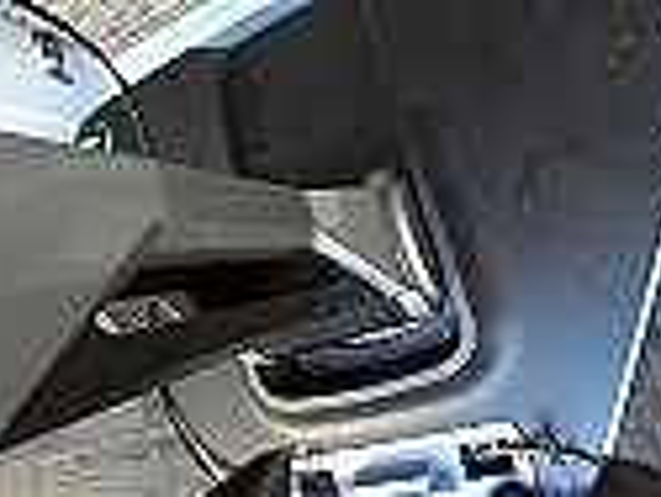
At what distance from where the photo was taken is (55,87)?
0.736 meters

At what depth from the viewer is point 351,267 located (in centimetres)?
27.9

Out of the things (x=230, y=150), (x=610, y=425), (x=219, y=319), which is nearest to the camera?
(x=219, y=319)

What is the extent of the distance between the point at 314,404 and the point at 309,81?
33.4 cm

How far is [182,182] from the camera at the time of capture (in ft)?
0.561

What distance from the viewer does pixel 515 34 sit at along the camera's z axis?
38.0cm

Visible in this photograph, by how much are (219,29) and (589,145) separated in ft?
2.009

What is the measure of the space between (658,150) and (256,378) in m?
0.379

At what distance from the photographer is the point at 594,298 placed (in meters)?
0.335

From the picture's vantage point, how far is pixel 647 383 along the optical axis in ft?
1.853

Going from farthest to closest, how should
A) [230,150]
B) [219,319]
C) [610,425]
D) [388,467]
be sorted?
[230,150], [388,467], [610,425], [219,319]

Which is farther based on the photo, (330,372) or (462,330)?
(330,372)

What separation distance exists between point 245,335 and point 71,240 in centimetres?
8.4

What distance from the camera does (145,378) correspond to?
145 millimetres

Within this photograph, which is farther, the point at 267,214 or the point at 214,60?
the point at 214,60

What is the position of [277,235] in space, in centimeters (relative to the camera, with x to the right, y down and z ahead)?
(-2.5, -0.6, 22.5)

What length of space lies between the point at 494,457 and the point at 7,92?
766 millimetres

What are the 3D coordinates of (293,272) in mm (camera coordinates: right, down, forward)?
(-22, 14, 281)

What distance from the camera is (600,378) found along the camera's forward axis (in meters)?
0.329

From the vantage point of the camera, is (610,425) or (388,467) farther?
(388,467)

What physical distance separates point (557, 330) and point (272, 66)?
0.412 m

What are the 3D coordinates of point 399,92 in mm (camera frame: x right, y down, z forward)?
(64, -143, 422)

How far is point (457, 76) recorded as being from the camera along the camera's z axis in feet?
1.310
